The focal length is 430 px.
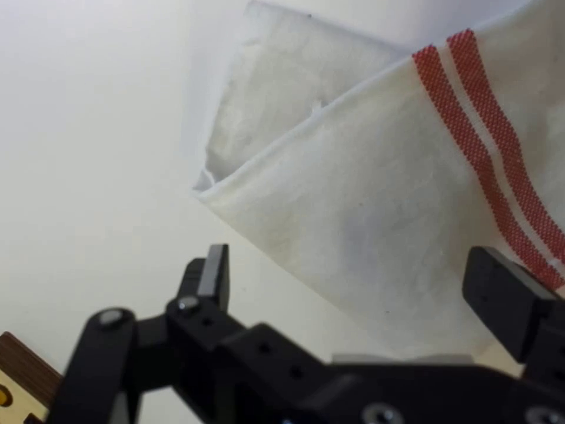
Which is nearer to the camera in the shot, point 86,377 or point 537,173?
point 86,377

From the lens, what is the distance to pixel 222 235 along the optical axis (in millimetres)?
280

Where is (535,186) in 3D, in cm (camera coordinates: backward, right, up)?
(-20.6, 11.7, 1.2)

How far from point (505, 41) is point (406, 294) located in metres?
0.125

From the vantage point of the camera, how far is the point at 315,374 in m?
0.085

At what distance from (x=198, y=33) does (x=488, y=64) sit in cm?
14.9

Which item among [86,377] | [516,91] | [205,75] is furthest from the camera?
[205,75]

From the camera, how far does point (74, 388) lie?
8.4 centimetres

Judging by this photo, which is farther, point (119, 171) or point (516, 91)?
point (119, 171)

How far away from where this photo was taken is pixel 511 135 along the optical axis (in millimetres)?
194

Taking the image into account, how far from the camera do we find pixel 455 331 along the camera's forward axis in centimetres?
23.5

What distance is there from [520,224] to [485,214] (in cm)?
1.8

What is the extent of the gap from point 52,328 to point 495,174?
0.337 metres

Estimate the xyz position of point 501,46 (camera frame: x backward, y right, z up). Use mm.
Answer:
(-181, 90, 68)

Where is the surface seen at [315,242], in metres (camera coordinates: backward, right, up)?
(-0.226, 0.017, -0.016)

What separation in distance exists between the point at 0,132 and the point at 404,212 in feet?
0.893

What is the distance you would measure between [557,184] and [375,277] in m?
0.094

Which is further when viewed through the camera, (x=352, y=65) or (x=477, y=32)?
(x=352, y=65)

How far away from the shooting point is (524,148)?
19.8 cm

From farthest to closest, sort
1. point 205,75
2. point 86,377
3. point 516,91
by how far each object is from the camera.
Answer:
point 205,75
point 516,91
point 86,377

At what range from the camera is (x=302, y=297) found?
0.282m

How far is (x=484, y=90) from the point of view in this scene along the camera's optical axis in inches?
7.36

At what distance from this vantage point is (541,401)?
77mm
